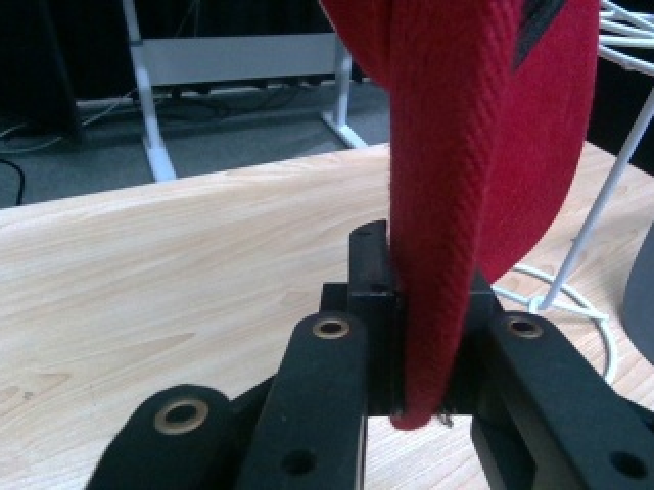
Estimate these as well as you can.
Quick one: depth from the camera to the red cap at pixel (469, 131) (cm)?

6.1

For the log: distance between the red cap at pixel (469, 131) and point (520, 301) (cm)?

30.3

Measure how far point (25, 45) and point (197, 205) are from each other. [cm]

128.9

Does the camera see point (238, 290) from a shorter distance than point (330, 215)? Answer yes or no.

Yes

